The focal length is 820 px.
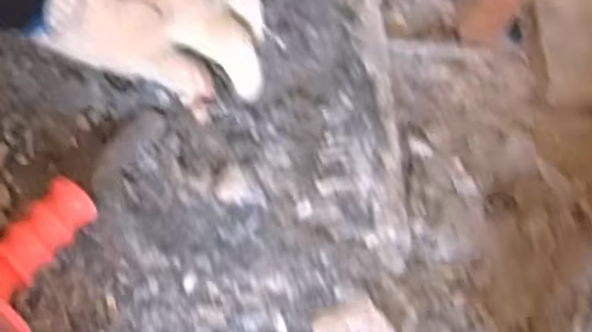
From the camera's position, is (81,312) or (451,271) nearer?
(81,312)

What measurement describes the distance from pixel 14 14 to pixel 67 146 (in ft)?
0.408

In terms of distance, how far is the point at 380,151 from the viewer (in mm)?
555

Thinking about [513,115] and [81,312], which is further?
[513,115]

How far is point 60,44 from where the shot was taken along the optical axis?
1.586 feet

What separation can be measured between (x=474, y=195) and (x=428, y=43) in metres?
0.127

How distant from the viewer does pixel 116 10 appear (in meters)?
0.473

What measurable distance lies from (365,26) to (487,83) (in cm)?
12.6

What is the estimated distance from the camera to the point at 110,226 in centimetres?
53.4

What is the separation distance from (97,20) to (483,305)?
345 millimetres

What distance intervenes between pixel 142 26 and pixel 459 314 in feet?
1.006

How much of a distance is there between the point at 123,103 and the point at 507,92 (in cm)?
29.4

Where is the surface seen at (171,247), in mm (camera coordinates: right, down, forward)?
(-81, 53, 533)

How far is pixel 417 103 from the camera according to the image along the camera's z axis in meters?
0.651

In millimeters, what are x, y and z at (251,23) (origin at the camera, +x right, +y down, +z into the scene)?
(-28, -89, 521)

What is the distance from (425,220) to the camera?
2.007 feet

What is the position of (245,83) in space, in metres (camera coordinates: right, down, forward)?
(-0.032, -0.053, 0.530)

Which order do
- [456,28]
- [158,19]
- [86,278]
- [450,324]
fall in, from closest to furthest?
[158,19], [86,278], [450,324], [456,28]

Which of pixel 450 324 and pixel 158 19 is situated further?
pixel 450 324

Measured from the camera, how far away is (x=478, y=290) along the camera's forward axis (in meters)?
0.616

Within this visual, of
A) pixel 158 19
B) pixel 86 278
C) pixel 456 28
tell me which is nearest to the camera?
pixel 158 19

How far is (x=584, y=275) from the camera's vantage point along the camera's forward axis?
620mm

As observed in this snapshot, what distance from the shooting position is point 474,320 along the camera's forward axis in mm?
600
